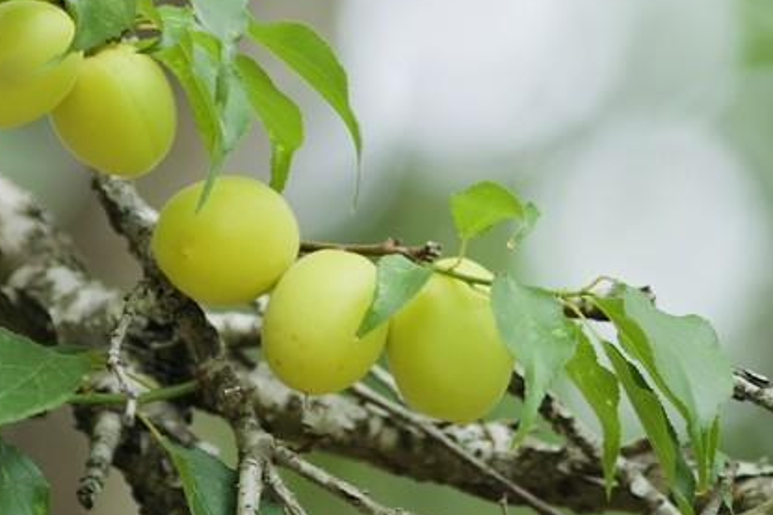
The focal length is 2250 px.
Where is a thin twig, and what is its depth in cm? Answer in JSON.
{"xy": [482, 465], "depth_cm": 63.6}
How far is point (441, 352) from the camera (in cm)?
53.4
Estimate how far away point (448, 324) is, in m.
0.53
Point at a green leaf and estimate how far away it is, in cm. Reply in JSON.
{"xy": [677, 365], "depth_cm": 50.2}
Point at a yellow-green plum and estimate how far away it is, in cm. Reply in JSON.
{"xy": [450, 348], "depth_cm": 53.4}
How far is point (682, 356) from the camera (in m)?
0.50
